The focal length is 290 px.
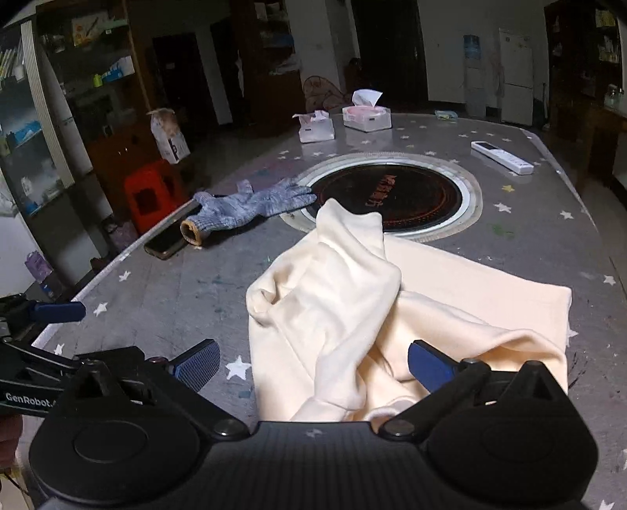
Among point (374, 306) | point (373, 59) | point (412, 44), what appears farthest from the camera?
point (373, 59)

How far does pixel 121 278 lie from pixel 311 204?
298 mm

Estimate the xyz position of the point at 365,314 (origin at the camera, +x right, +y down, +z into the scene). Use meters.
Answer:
(0.035, 0.028, 0.193)

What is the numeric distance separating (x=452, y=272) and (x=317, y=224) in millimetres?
153

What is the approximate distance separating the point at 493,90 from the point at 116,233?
4853 millimetres

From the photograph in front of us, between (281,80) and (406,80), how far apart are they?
198.8cm

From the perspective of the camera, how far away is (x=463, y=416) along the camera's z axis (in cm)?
5.4

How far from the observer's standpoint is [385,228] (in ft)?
1.109

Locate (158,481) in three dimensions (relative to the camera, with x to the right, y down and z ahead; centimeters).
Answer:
(-2.7, 3.6, 3.5)

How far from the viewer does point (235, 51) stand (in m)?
3.438

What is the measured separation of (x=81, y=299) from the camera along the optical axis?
33.0 centimetres

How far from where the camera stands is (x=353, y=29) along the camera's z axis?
3405mm

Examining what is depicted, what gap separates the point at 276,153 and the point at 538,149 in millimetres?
652

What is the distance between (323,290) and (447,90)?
480.5cm

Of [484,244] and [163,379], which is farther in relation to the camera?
[484,244]

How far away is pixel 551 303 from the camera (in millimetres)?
186

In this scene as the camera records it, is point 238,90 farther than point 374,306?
Yes

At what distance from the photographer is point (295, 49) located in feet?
10.672

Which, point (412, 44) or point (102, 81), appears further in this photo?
point (412, 44)

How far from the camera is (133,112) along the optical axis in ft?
5.717

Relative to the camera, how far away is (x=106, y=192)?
5.115 feet

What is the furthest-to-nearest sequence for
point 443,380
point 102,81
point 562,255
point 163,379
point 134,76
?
point 134,76, point 102,81, point 562,255, point 443,380, point 163,379

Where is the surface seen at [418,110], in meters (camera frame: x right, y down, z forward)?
(1.557, -2.400, 3.637)
